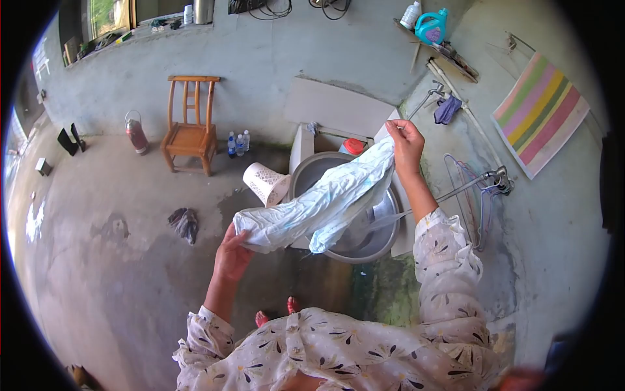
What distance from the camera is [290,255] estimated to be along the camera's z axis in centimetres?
138.2

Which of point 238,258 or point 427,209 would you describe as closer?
point 427,209

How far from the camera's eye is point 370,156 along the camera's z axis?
454mm

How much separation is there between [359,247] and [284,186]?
2.470ft

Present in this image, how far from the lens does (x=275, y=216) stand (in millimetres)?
429

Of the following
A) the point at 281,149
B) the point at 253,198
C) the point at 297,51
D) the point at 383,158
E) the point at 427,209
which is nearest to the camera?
the point at 427,209

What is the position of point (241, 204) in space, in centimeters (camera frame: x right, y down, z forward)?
(-51.9, 15.6, 143.1)

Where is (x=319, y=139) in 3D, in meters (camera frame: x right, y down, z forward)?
(0.069, -0.348, 1.553)

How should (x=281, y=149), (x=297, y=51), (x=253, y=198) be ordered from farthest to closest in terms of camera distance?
(x=281, y=149) > (x=253, y=198) > (x=297, y=51)

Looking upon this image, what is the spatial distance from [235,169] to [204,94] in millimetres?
668

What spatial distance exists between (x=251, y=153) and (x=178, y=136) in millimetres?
660

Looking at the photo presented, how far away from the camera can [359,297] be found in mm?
1333

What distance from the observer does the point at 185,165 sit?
4.564ft

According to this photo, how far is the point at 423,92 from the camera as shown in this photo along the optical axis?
1137 mm

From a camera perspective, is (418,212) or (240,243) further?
(240,243)

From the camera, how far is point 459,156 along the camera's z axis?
2.710 ft

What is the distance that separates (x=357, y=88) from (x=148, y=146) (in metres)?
1.95

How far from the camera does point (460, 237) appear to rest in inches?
11.35

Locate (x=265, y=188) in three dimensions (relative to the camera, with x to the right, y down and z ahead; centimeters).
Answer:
(-31.1, 3.5, 133.5)

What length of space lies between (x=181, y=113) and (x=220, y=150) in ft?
1.95

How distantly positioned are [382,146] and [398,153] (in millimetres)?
51

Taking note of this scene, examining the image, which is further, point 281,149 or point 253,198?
point 281,149

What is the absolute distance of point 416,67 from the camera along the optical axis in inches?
43.08
